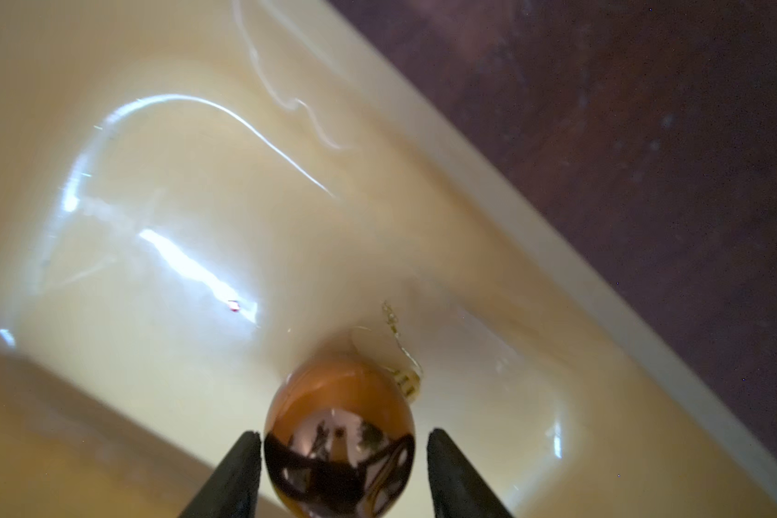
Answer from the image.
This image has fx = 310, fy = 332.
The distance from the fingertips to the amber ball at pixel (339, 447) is 0.6 in.
